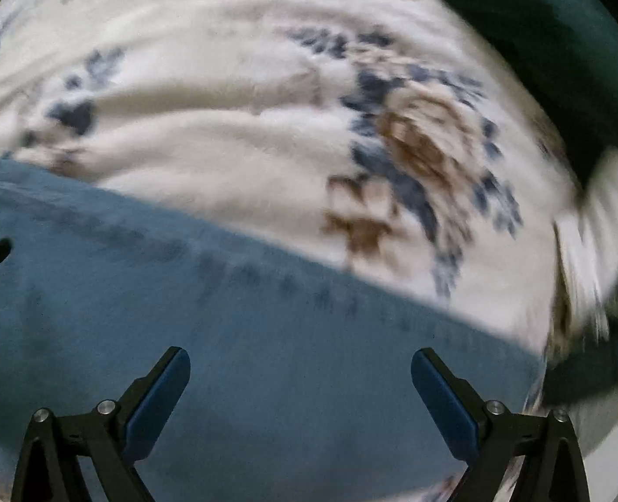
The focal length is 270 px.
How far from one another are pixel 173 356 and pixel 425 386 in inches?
3.91

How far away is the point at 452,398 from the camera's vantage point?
69 mm

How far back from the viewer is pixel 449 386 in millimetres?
74

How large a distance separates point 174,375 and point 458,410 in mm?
101

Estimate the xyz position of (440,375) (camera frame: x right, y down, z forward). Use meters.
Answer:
(0.048, 0.043, 0.081)

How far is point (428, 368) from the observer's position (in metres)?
0.088

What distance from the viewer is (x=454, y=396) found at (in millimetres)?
69

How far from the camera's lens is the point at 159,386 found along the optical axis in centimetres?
7.1

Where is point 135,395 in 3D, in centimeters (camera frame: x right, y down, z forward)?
(-5.4, 4.4, 6.2)

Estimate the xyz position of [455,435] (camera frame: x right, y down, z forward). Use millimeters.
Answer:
(48, 57, 62)

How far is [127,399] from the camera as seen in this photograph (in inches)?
2.34

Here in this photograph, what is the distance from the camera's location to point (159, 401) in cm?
7.0

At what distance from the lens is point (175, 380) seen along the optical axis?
0.280 ft

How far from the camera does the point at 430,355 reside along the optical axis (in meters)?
0.094
